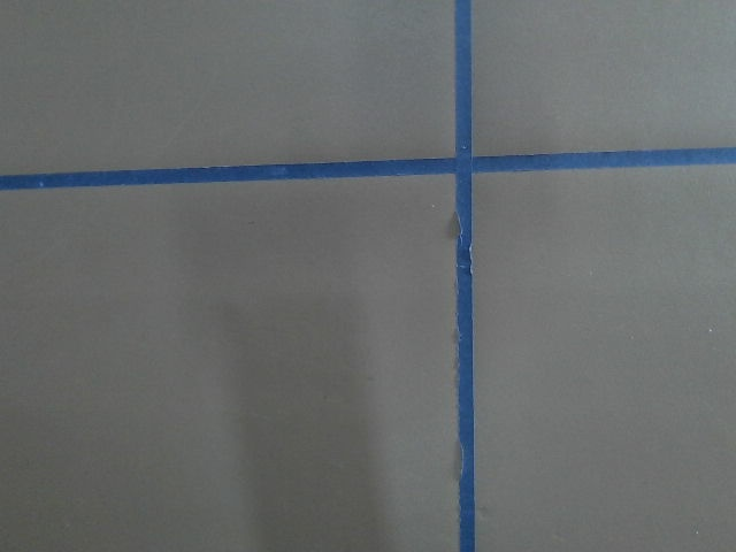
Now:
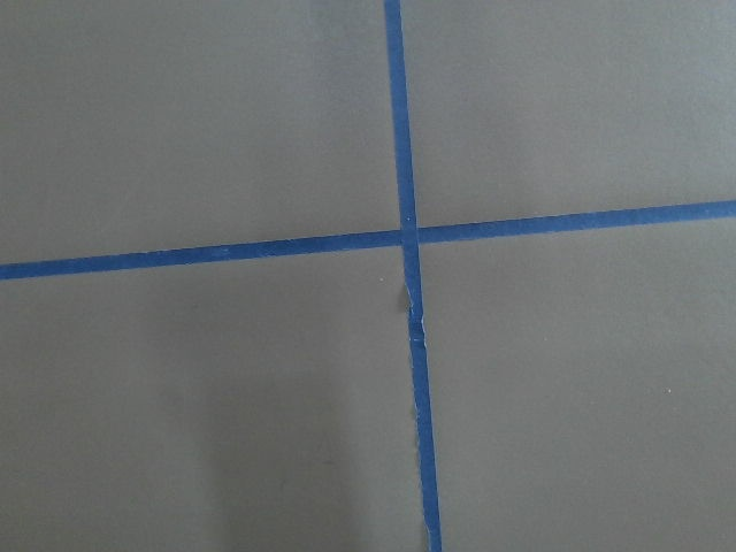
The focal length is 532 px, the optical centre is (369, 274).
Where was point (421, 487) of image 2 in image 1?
[458, 407]
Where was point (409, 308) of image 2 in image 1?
[459, 235]
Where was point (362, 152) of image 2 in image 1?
[423, 78]
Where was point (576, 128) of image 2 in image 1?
[639, 64]
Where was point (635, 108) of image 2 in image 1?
[700, 47]
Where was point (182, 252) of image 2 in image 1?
[241, 169]
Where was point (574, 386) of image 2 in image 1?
[615, 321]
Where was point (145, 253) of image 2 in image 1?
[206, 168]
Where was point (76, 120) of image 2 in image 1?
[145, 35]
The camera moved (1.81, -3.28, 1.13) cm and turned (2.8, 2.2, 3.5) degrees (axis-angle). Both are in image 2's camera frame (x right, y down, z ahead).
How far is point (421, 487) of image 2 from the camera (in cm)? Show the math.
In image 1: (458, 407)
Lens distortion: small
Without the rotation = (458, 407) rotated by (-2.8, -2.2, -3.5) degrees = (447, 429)
Shift in y = 429 − 487 = -58 px
Pixels from centre = 429 − 274 = 155 px
Depth = (focal length × move down − pixels from centre × move ahead) / shift = (532 × (-3.28) − 155 × 1.13) / (-58) = (-1744.96 − 175.15) / (-58) = -1920.11 / (-58) = 33.1 cm
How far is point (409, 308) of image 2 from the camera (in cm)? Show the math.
In image 1: (459, 235)
Lens distortion: small
Without the rotation = (459, 235) rotated by (-2.8, -2.2, -3.5) degrees = (436, 256)
Shift in y = 256 − 308 = -52 px
Pixels from centre = 256 − 274 = -18 px
Depth = (focal length × move down − pixels from centre × move ahead) / shift = (532 × (-3.28) − (-18) × 1.13) / (-52) = (-1744.96 − (-20.34)) / (-52) = -1724.62 / (-52) = 33.2 cm
